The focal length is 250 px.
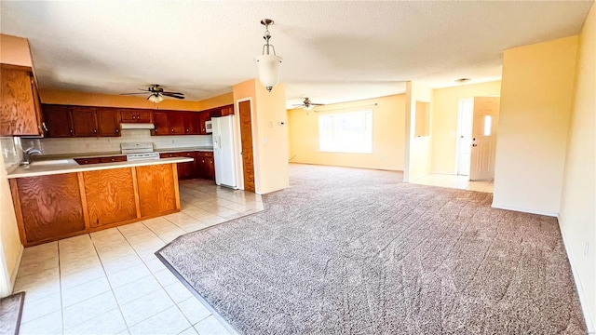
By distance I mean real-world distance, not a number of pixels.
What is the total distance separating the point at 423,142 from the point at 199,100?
6465mm

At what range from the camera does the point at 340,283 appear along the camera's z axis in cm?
204

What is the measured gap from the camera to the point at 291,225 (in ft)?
11.1

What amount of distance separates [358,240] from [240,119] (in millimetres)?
3703

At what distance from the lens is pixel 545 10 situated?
2426mm

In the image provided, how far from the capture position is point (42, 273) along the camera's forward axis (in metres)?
2.35

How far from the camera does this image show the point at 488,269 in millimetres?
2176

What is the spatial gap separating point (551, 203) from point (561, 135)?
3.06 ft

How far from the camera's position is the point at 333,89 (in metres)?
6.28

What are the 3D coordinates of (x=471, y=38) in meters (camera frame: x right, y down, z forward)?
(2.17, -1.61, 3.09)

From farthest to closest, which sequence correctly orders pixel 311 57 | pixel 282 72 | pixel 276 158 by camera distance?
pixel 276 158, pixel 282 72, pixel 311 57

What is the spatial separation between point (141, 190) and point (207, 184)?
2.67 metres

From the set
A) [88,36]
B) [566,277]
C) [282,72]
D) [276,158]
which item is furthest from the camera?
[276,158]

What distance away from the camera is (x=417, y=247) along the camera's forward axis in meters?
2.62

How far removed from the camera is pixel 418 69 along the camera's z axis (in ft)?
14.9

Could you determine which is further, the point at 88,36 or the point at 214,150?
the point at 214,150

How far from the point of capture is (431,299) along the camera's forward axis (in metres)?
1.81

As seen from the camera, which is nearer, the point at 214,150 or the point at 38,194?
the point at 38,194

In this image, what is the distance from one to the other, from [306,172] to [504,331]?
6.51m

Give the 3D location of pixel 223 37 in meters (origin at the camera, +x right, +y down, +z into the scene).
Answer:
(-0.85, -1.48, 2.83)

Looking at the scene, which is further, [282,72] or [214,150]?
[214,150]

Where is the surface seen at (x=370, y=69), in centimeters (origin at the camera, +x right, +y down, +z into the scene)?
(128, -174, 439)

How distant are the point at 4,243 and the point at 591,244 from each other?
457 centimetres
